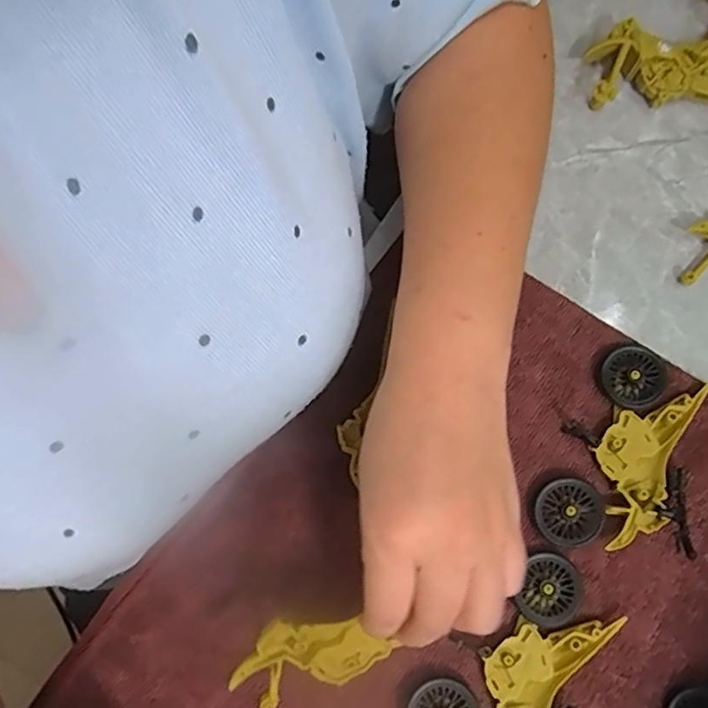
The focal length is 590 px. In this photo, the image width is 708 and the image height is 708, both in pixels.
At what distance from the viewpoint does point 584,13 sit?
424mm

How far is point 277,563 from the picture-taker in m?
0.319

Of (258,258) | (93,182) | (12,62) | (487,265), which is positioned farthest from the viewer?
(487,265)

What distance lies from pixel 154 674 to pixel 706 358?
0.354 m

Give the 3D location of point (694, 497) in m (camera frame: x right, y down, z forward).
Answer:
(0.190, 0.080, 0.308)

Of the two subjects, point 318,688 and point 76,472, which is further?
point 318,688

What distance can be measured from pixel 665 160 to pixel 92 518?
38.8 cm

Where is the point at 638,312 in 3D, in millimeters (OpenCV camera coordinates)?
(174, -25, 350)

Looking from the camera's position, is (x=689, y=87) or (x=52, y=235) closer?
(x=52, y=235)

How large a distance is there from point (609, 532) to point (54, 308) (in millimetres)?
284

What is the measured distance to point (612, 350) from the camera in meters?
0.335

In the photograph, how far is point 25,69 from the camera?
171 mm

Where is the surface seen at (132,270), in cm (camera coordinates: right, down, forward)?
(-7.3, -2.7, 20.8)

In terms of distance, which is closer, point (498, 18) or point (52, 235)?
point (52, 235)

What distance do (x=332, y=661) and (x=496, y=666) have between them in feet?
0.282

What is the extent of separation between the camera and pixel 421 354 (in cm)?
25.5

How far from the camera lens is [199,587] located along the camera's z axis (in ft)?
1.041

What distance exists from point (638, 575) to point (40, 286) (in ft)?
1.009

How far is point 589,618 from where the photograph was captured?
29.7cm

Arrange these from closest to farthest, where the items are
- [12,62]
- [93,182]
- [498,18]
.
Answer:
[12,62]
[93,182]
[498,18]

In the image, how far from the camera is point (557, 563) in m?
0.302

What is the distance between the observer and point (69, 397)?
0.721 feet

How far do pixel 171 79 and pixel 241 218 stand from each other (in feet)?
0.158
